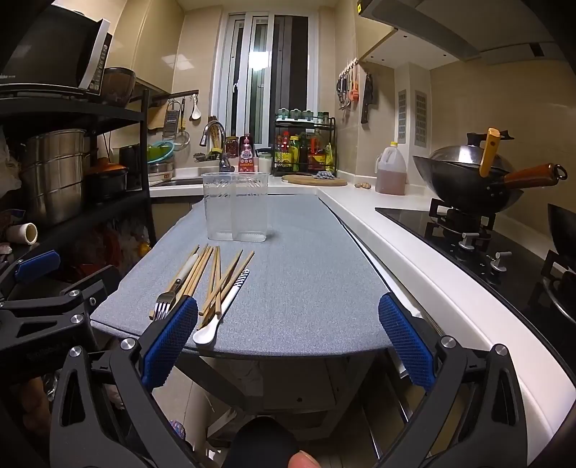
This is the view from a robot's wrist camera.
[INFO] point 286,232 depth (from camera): 56.0 cm.
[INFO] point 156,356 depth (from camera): 6.3 cm.
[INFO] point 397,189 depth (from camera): 92.7 cm.
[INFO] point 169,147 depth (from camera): 120.6 cm.
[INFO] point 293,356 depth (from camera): 21.6 cm.
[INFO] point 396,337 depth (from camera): 9.0 cm.
